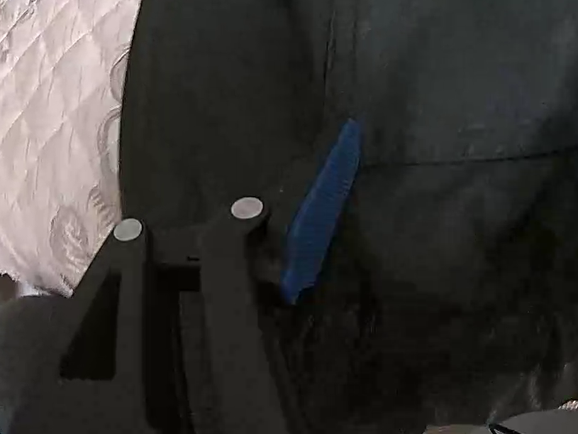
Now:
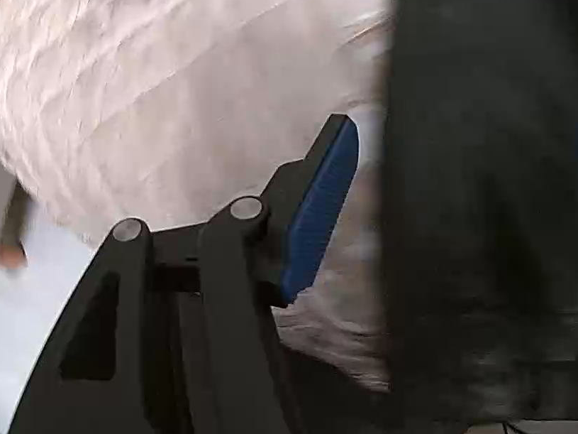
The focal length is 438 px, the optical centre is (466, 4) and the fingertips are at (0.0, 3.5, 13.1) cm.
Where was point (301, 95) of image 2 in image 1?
[89, 115]
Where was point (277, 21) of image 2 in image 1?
[76, 56]
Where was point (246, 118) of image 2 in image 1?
[59, 141]
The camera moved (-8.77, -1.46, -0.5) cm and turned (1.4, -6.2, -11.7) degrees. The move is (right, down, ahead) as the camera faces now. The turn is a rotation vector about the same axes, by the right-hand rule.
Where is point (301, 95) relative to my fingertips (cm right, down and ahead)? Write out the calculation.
Same point in image 1: (89, 115)
Lens distortion: too large to triangulate
Depth by eye ≈ 14.3 cm
Right of the camera ≈ -5.8 cm
Down from the camera ≈ 3.2 cm
From the fingertips = (right, down, depth) − fingertips = (-5.8, 3.2, 14.3) − (0.0, 3.5, 13.1) = (-5.8, -0.3, 1.2) cm
Between the fingers? no
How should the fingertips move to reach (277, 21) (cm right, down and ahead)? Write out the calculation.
Same point in image 1: (76, 56)
Lens distortion: too large to triangulate
Depth by eye ≈ 16.0 cm
Right of the camera ≈ -7.4 cm
Down from the camera ≈ 0.7 cm
From the fingertips = (right, down, depth) − fingertips = (-7.4, 0.7, 16.0) − (0.0, 3.5, 13.1) = (-7.4, -2.8, 2.9) cm
Between the fingers? no
